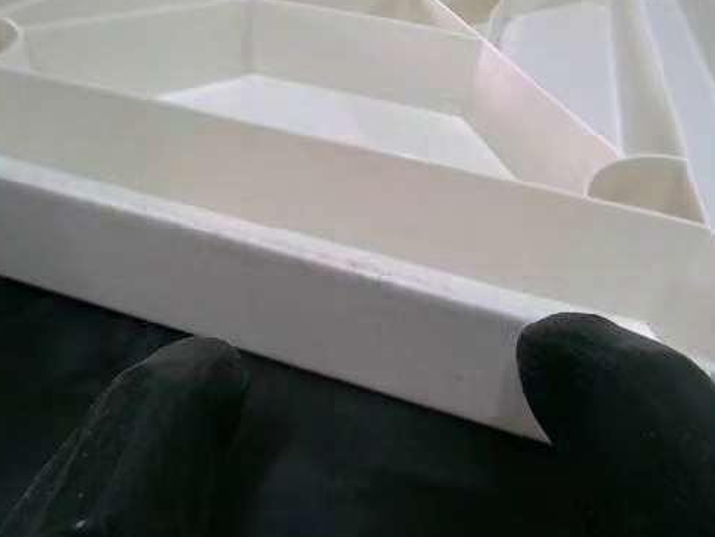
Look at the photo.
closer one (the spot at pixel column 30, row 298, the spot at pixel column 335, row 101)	The spot at pixel column 30, row 298.
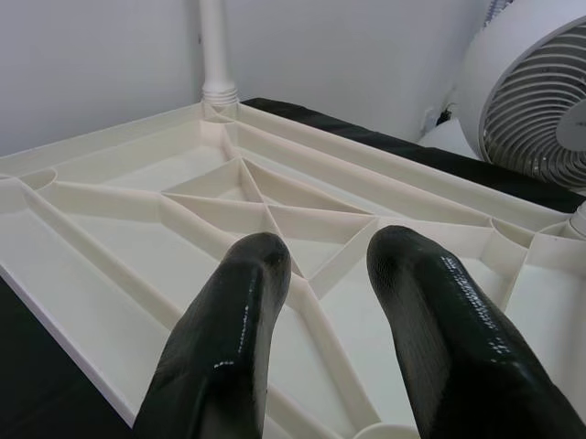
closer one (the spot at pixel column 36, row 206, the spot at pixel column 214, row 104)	The spot at pixel column 36, row 206.
